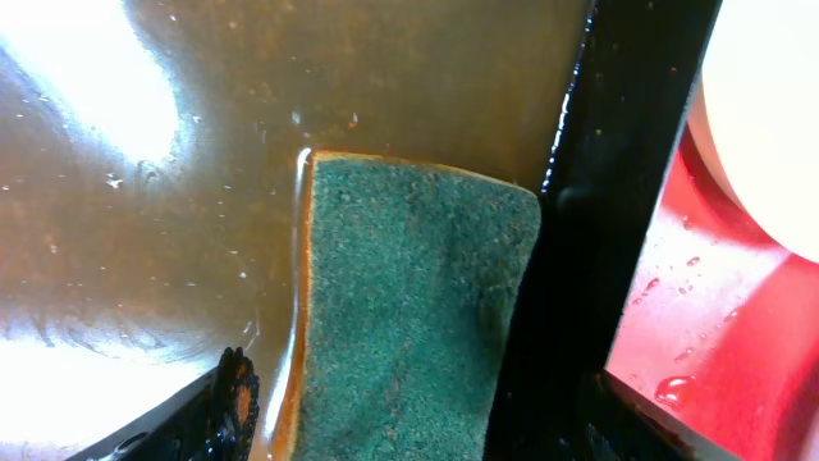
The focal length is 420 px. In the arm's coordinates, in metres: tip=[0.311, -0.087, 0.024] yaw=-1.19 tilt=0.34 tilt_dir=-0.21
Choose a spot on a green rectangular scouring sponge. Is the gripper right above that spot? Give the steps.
Green rectangular scouring sponge: pixel (411, 307)
Spot straight below the gripper: (395, 348)
Error right in the picture ≈ 0.003 m
Error up in the picture ≈ 0.011 m
Picture right, in the arm's axes = (cos(yaw), sin(yaw)) = (cos(-1.19), sin(-1.19)) = (0.372, -0.928)
Picture up, in the arm's axes = (-sin(yaw), cos(yaw)) = (0.928, 0.372)
Move = error right × picture right + error up × picture up = 0.003 × (0.372, -0.928) + 0.011 × (0.928, 0.372) = (0.011, 0.001) m
Target = tip + move = (0.311, -0.087) + (0.011, 0.001) = (0.322, -0.086) m
Length of the move = √(0.011² + 0.001²) = 0.011 m
Lined up (within 0.02 m)? 0.011 < 0.02, so yes
